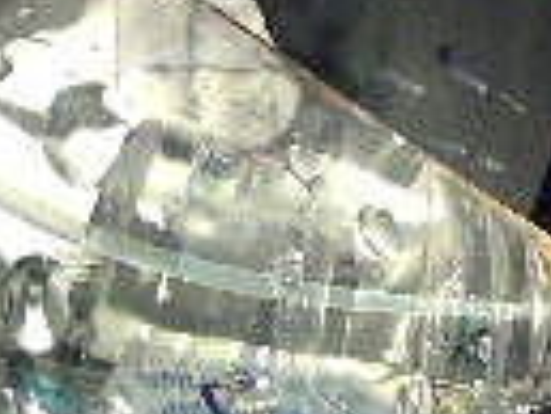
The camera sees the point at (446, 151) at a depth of 0.284 m.
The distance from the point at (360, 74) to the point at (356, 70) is 0.005 m.
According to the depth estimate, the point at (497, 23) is 0.243 m from the camera.
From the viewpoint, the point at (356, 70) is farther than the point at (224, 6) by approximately 0.064 m.
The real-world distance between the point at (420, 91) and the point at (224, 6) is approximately 0.186 m.
